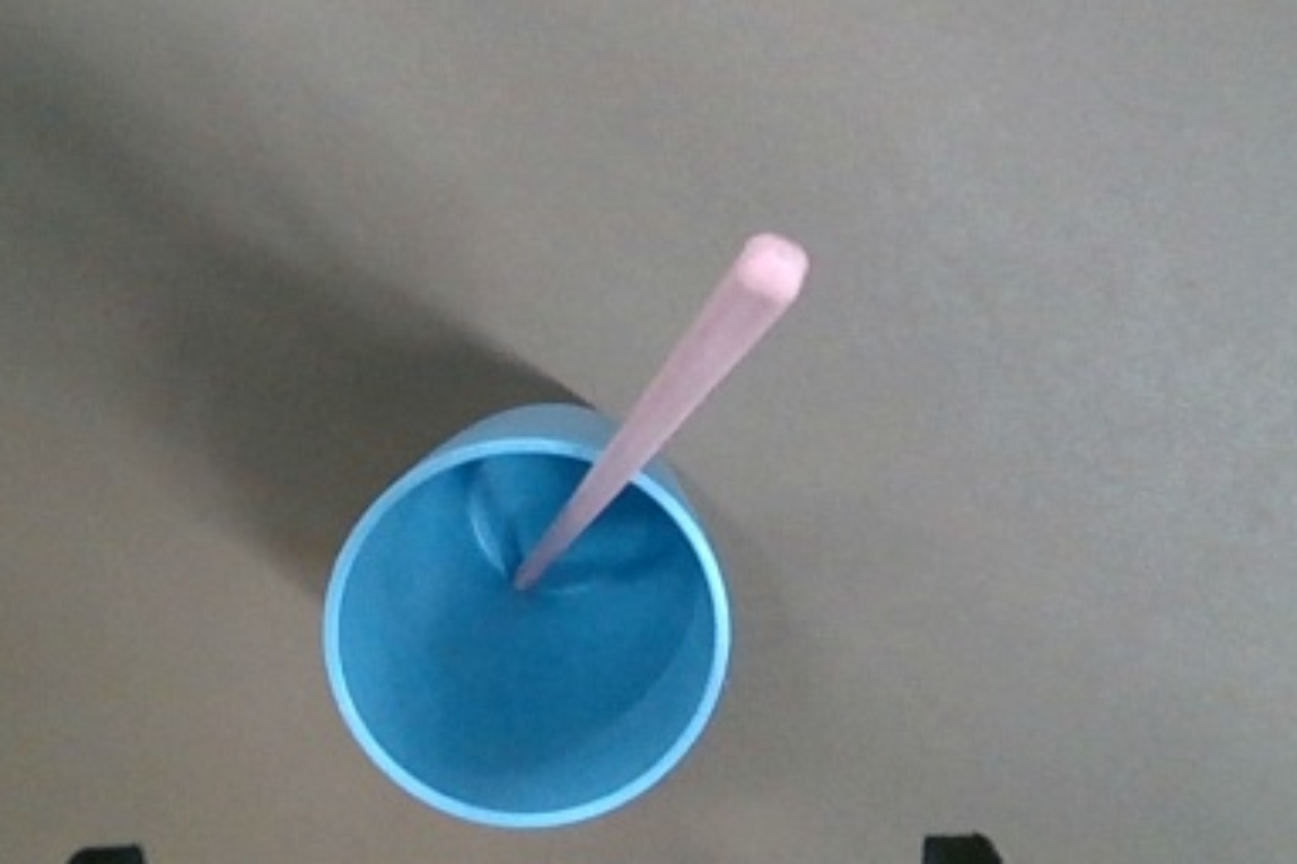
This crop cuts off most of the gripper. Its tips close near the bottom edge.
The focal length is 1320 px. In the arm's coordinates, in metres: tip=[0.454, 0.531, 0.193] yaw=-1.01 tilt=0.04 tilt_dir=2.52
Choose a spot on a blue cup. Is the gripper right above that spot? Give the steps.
Blue cup: pixel (513, 706)
Spot straight below the gripper: (608, 513)
Gap right in the picture ≈ -0.020 m
Gap up in the picture ≈ -0.034 m
Picture right, in the arm's axes = (cos(yaw), sin(yaw)) = (cos(-1.01), sin(-1.01)) = (0.532, -0.847)
Picture up, in the arm's axes = (-sin(yaw), cos(yaw)) = (0.847, 0.532)
Move = gap right × picture right + gap up × picture up = -0.020 × (0.532, -0.847) + (-0.034) × (0.847, 0.532) = (-0.039, -0.001) m
Target = tip + move = (0.454, 0.531) + (-0.039, -0.001) = (0.415, 0.530) m
Length of the move = √((-0.039)² + (-0.001)²) = 0.039 m
Lined up (within 0.02 m)? 0.039 ≥ 0.02, so no
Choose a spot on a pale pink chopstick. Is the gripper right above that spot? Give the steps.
Pale pink chopstick: pixel (763, 282)
Spot straight below the gripper: (608, 513)
Gap right in the picture ≈ 0.027 m
Gap up in the picture ≈ 0.071 m
Picture right, in the arm's axes = (cos(yaw), sin(yaw)) = (cos(-1.01), sin(-1.01)) = (0.532, -0.847)
Picture up, in the arm's axes = (-sin(yaw), cos(yaw)) = (0.847, 0.532)
Move = gap right × picture right + gap up × picture up = 0.027 × (0.532, -0.847) + 0.071 × (0.847, 0.532) = (0.075, 0.015) m
Target = tip + move = (0.454, 0.531) + (0.075, 0.015) = (0.529, 0.546) m
Length of the move = √(0.075² + 0.015²) = 0.076 m
Lined up (within 0.02 m)? 0.076 ≥ 0.02, so no
